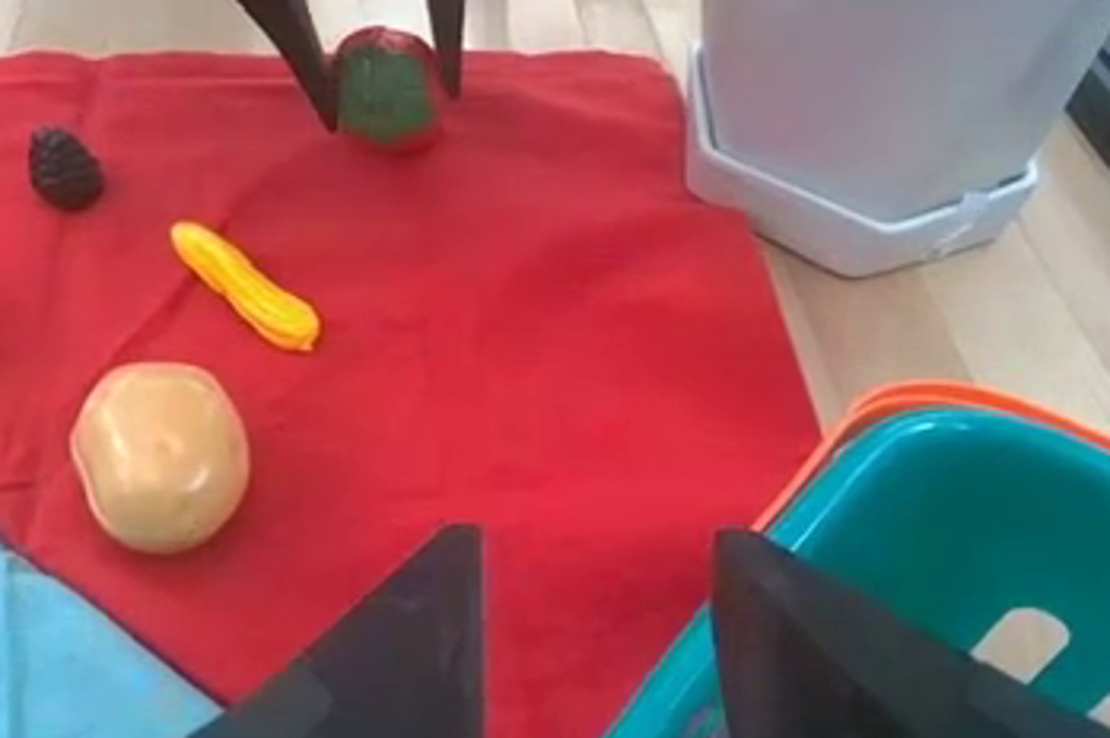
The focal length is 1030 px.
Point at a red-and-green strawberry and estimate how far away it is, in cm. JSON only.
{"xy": [386, 68], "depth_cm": 35.6}
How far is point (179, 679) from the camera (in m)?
0.249
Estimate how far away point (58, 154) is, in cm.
34.2
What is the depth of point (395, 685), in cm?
7.2
